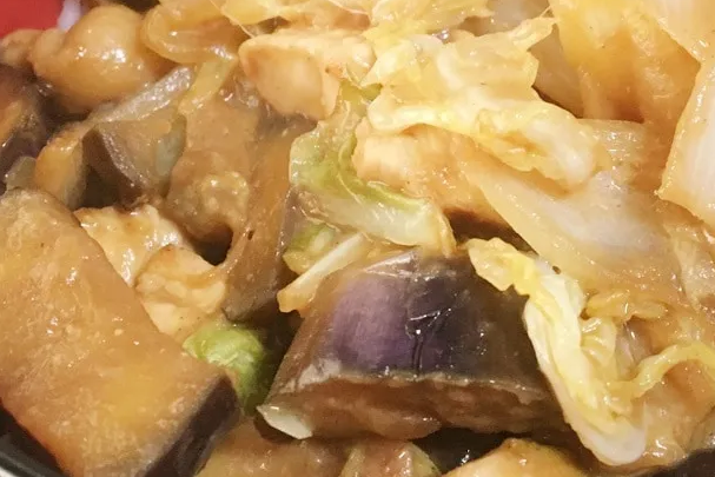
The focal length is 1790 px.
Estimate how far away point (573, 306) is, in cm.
26.2
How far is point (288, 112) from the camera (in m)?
0.31
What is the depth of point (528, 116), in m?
0.27
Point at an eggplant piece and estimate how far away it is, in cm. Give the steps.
Pixel: (411, 356)
Endpoints: (282, 363), (534, 353)
Size in pixels = √((534 - 282)² + (363 - 353)²) = 252 px
True size ≈ 3.7 cm
Depth = focal length × true size / size in pixels = 1790 × 3.7 / 252 = 26.3 cm
